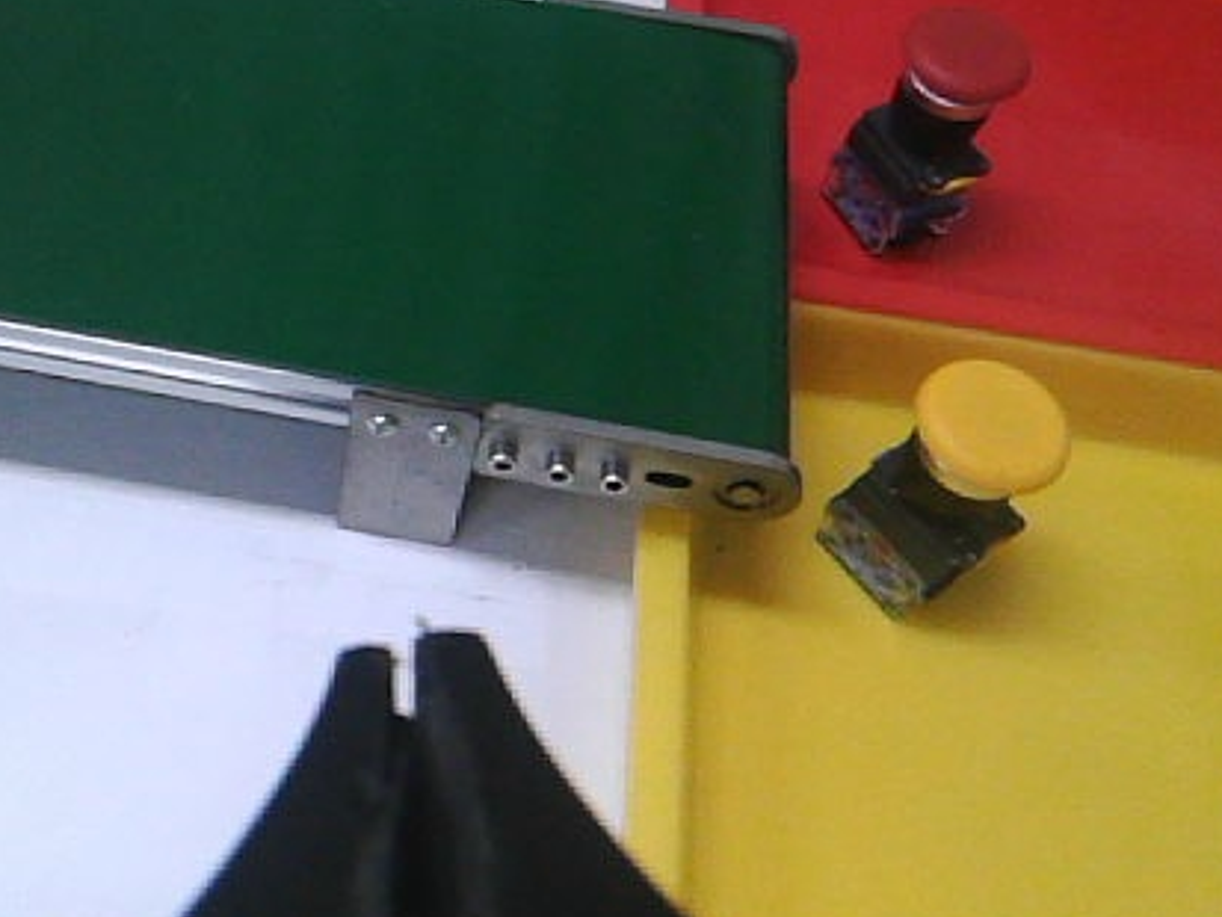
Left/right direction to push the red tray at (x=1167, y=199) to the red-capped button at (x=971, y=63): left.
For the yellow tray at (x=1022, y=832) to end up where the red tray at (x=1167, y=199) is, the camera-frame move is 10.8 cm right, 17.8 cm up and 13.5 cm forward.
In the camera's frame, moving the yellow-capped button at (x=989, y=427) to where the red tray at (x=1167, y=199) is takes 12.4 cm right, 7.2 cm up and 15.5 cm forward.
Toward the red-capped button at (x=971, y=63), the yellow-capped button at (x=989, y=427) must move in the image in this vertical direction: up.
